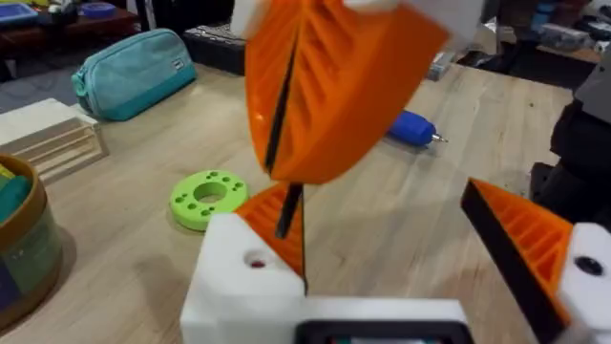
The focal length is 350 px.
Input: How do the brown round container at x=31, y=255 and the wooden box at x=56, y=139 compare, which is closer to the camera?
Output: the brown round container
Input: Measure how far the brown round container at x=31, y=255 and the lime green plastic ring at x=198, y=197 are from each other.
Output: 6.6 inches
